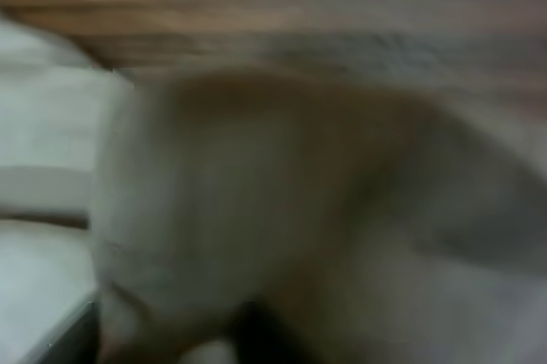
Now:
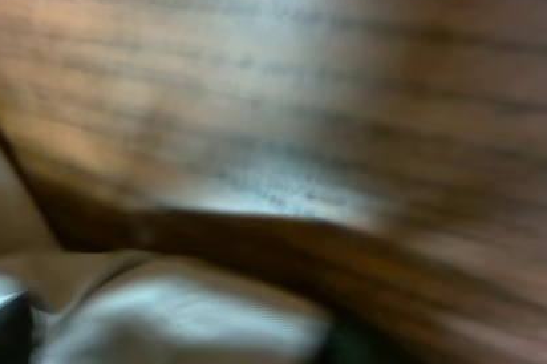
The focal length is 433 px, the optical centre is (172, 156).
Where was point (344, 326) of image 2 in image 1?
on the gripper
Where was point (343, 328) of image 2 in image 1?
on the gripper
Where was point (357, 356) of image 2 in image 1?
on the gripper
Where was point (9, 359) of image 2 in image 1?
on the gripper
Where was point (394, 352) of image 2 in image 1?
on the gripper
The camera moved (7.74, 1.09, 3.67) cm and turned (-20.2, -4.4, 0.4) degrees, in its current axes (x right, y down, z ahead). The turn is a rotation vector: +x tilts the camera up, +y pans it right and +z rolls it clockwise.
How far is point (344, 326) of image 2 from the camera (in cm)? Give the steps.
In image 1: it moves with the camera, so can't triangulate
Depth: about 7.5 cm
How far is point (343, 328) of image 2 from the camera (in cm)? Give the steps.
In image 1: it moves with the camera, so can't triangulate
Depth: about 7.5 cm
